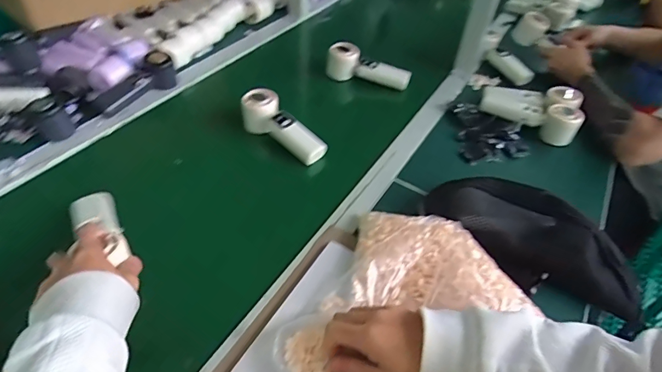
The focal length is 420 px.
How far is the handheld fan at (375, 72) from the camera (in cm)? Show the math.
Edges: (326, 58), (411, 72)
Physical span ≈ 17.6 cm
Span in the image = √((411 − 326)² + (72 − 58)²) = 86 px
Depth = focal length × physical span ÷ span in the image = 420 × 17.6 ÷ 86 = 86.0 cm
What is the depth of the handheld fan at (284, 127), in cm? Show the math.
Edges: (244, 94), (312, 164)
Physical span ≈ 16.2 cm
Span in the image = √((312 − 244)² + (164 − 94)²) = 98 px
Depth = focal length × physical span ÷ span in the image = 420 × 16.2 ÷ 98 = 69.4 cm
